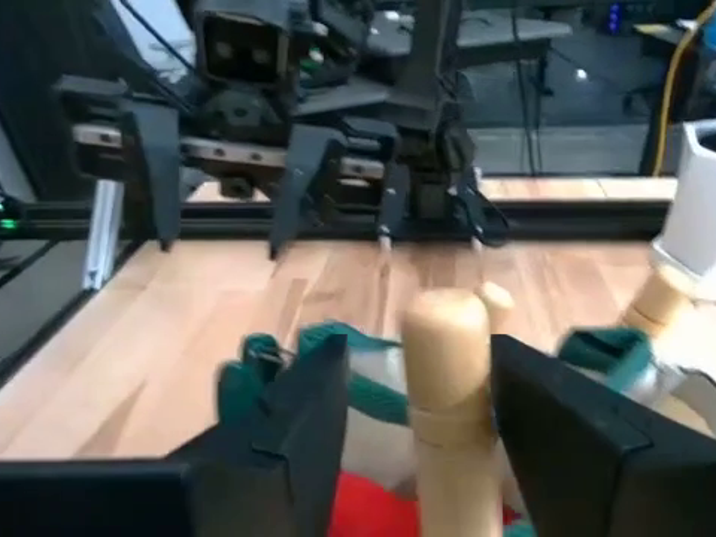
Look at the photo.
So how far away from us is the spot at 442,126 in this picture? -> Close to 19.7 inches.
So how far away from us is the upright wooden handle located at 446,372 in this picture? -> Close to 3.6 inches.
So how far away from us is the spot at 285,149 in this picture? -> Close to 11.1 inches.
So how far away from us is the spot at 209,501 in this picture? -> Close to 1.5 inches.
